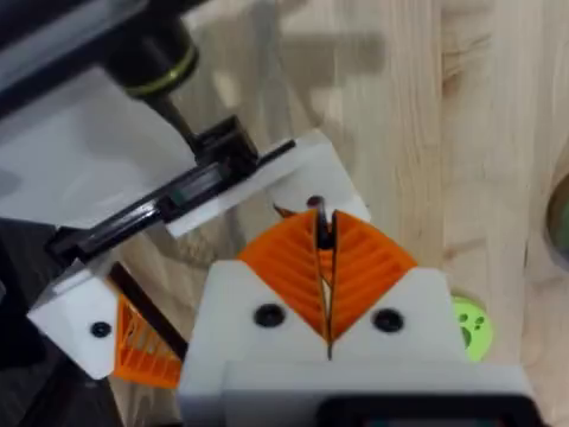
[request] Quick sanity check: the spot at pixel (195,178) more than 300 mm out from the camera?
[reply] No.
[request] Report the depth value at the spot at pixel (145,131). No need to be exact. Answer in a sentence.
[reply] It's 149 mm away.
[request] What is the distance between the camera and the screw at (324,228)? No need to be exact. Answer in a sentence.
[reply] The camera is 185 mm from the screw at (324,228).
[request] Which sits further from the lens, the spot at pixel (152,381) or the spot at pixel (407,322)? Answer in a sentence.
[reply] The spot at pixel (152,381), it's more distant.
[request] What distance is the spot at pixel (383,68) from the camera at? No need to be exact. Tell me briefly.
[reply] Depth: 367 mm.
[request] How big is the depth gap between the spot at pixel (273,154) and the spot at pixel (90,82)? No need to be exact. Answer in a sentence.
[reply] The spot at pixel (273,154) is 96 mm farther back.
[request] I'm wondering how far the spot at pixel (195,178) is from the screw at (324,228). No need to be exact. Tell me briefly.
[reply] 61 mm
